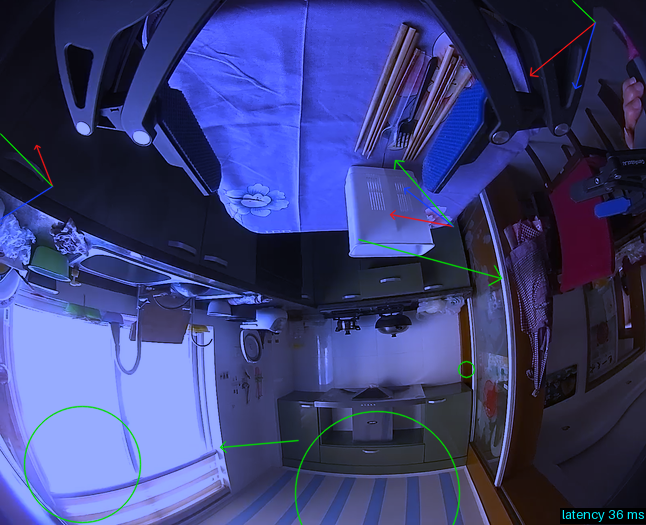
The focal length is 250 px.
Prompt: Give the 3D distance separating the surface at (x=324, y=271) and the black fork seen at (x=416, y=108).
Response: 1.81 m.

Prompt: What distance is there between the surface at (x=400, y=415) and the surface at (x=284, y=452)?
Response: 1.20 m.

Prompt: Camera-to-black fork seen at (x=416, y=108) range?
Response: 0.30 m.

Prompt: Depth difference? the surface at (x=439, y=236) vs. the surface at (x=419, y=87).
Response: 1.62 m.

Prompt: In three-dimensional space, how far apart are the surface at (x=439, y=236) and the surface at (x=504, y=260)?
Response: 0.73 m.

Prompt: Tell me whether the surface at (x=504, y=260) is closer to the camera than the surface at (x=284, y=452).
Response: Yes.

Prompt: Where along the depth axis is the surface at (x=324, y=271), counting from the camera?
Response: 2.07 m.

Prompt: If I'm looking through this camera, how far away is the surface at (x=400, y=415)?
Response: 2.01 m.

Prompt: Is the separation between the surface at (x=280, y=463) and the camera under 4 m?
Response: Yes.

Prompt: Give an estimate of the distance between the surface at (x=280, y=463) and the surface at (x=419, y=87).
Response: 2.84 m.

